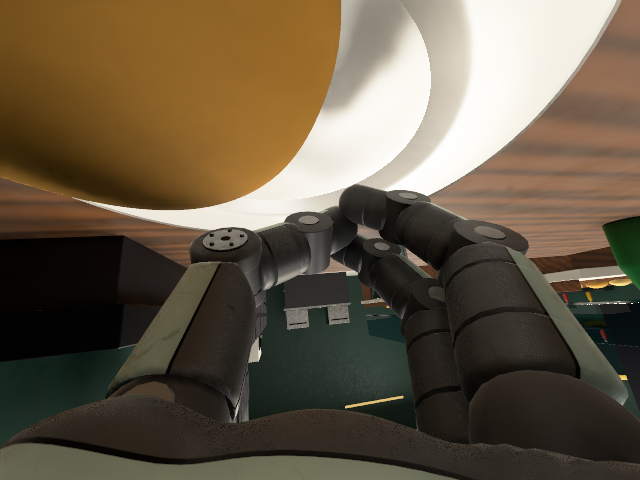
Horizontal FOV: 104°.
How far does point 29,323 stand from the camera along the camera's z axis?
21.7 cm

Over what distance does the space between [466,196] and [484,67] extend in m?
0.19

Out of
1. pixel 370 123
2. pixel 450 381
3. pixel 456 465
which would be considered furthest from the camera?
pixel 370 123

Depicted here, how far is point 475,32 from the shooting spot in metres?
0.08

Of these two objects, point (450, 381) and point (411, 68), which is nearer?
point (450, 381)

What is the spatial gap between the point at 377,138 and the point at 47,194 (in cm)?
23.4

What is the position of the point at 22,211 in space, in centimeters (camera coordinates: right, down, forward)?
(-23.9, -2.3, 20.1)

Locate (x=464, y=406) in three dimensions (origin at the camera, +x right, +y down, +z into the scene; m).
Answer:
(0.038, 0.043, 0.065)

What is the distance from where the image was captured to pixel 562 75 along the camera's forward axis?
100mm

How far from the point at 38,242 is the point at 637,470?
39.9 centimetres

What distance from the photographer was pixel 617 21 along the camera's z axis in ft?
0.33

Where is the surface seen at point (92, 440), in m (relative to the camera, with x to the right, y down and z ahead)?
(-0.028, 0.025, 0.031)

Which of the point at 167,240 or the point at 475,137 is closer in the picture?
the point at 475,137

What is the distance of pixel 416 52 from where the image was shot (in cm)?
9.8

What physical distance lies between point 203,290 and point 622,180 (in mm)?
402

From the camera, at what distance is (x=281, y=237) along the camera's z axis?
0.11m

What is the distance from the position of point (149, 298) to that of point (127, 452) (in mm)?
356

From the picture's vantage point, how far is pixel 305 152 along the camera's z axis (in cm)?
15.4

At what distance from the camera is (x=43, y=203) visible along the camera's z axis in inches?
7.57

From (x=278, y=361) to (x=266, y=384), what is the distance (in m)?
0.58

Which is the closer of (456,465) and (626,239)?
(456,465)

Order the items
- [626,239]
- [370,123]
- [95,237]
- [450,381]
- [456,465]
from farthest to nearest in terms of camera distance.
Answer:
[626,239] → [95,237] → [370,123] → [450,381] → [456,465]

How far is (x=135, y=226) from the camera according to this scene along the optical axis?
0.25 m
